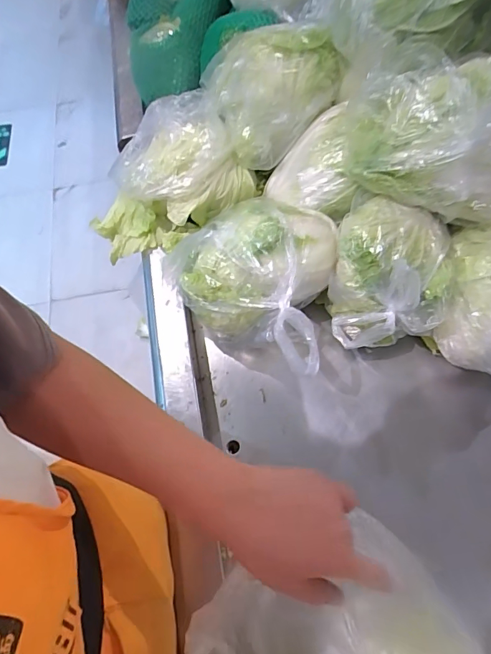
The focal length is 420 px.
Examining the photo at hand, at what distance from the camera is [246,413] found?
1.962 feet

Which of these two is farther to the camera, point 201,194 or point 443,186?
point 201,194

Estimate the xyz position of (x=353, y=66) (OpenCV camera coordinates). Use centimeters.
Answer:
(14.6, -35.1, 56.9)

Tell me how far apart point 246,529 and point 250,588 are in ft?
0.464

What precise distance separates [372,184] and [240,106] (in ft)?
0.948

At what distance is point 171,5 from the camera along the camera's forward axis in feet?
4.224

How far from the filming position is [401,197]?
0.498 metres

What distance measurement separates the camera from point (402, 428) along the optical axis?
1.812ft

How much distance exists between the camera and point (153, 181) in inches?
24.70

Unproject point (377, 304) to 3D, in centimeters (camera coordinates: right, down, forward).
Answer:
(15.9, -2.7, 51.0)

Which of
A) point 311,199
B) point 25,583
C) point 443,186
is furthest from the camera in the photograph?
point 311,199

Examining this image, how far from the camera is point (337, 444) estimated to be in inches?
21.73

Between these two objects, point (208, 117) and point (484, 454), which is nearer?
point (484, 454)

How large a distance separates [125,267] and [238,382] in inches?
61.95

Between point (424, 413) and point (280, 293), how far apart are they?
0.817 ft

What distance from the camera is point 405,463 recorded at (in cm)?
53.8

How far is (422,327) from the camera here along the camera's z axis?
47.5 centimetres

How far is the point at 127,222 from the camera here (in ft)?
2.410

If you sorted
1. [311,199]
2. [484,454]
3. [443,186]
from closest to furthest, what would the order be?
1. [443,186]
2. [484,454]
3. [311,199]

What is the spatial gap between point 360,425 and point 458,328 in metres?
0.174

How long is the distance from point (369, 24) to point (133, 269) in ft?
5.363

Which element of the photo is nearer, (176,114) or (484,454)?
(484,454)

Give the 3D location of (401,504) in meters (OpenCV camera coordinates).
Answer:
(0.194, 0.220, 0.524)
